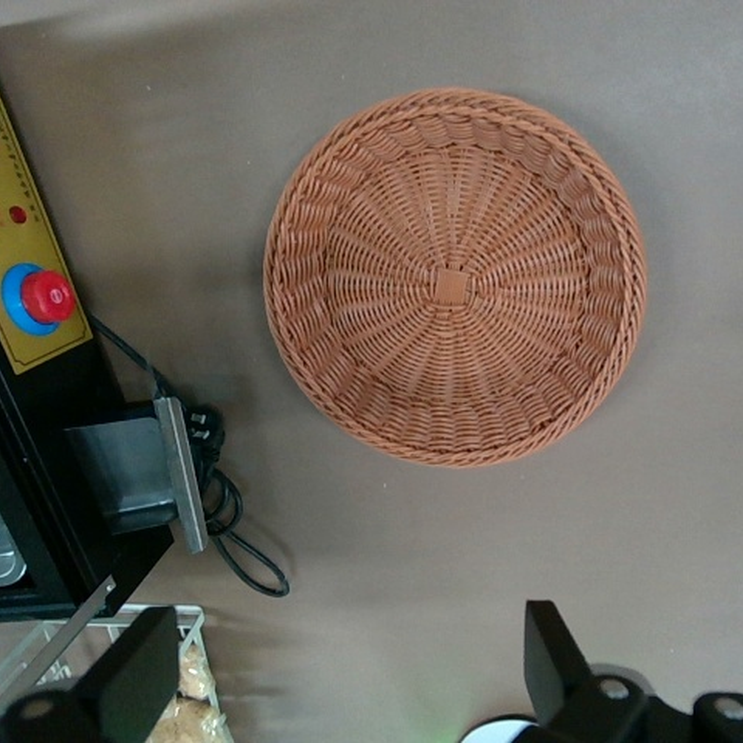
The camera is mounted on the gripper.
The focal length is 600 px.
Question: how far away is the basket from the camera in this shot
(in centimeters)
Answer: Roughly 48.7 cm.

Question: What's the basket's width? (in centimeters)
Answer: Just about 28.7 cm.

